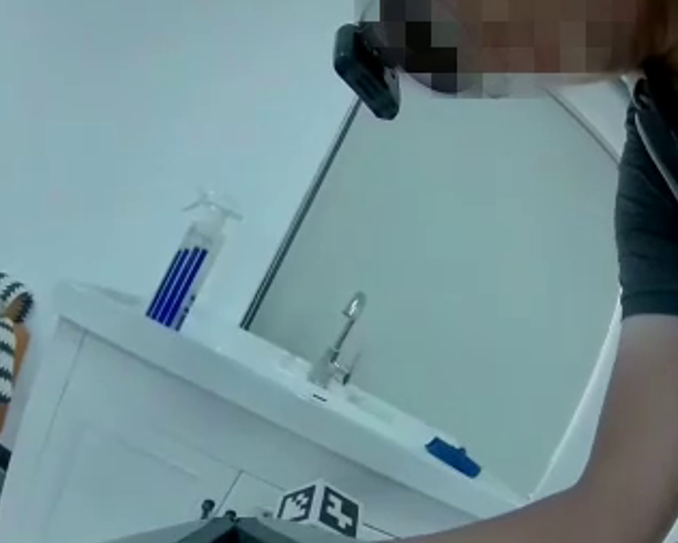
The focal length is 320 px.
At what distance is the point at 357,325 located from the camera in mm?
1122

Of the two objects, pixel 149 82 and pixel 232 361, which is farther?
pixel 149 82

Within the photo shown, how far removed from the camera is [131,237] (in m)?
0.809

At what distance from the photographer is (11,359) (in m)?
0.527

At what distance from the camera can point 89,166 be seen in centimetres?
80.9

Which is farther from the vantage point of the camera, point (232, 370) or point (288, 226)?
point (288, 226)

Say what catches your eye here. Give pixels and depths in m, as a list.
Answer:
- blue spray bottle (177, 267): 0.433 m

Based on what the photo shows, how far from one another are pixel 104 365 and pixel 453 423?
1221 millimetres

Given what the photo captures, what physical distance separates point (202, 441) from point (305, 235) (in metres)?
0.838

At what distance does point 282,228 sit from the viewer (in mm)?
924

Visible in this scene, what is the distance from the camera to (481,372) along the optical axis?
1.239m

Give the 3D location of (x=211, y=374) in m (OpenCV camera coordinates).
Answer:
(-0.150, 0.122, 0.355)

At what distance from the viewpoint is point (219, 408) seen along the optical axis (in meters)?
0.378

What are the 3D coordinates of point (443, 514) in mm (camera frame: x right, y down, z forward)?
(197, 372, 450)

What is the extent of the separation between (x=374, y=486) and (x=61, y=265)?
0.990 metres

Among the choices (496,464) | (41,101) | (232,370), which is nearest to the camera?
(232,370)

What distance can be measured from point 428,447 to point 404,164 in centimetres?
95.5

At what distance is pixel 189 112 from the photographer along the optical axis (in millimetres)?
917
